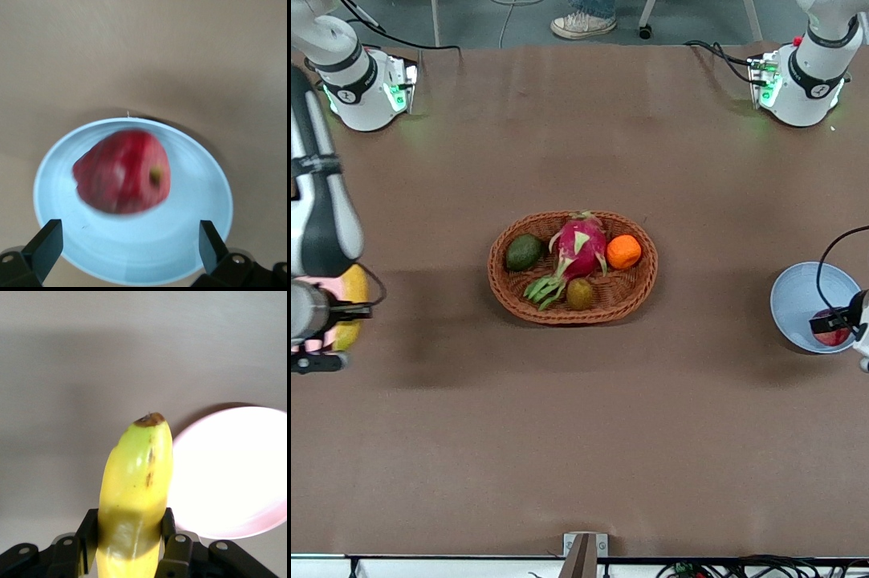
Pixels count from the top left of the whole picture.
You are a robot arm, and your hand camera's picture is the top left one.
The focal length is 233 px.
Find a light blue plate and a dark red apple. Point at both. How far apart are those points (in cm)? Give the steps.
Light blue plate: at (131, 256), depth: about 27.3 cm
Dark red apple: at (122, 173), depth: about 15.7 cm
Difference in the image plane: about 11.2 cm
Depth difference = 27.3 - 15.7 = 11.6 cm
Total distance = sqrt(difference in the image plane^2 + depth difference^2) = sqrt(11.2^2 + 11.6^2) = 16.1 cm
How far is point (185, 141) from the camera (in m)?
0.206
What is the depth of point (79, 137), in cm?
21.5
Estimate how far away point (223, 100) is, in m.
0.211
